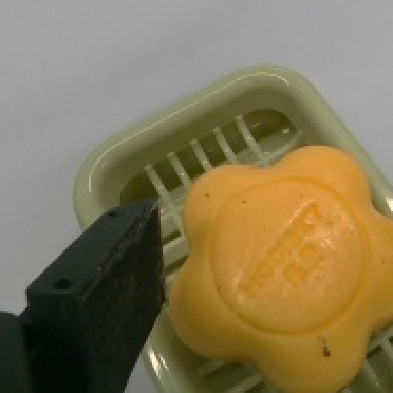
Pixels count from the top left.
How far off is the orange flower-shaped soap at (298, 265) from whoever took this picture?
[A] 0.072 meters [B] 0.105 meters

[B] 0.105 meters

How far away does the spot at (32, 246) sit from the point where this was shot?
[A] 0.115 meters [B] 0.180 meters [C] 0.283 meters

[B] 0.180 meters

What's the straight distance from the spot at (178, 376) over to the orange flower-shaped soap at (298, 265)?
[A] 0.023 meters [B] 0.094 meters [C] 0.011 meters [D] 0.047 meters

[D] 0.047 meters

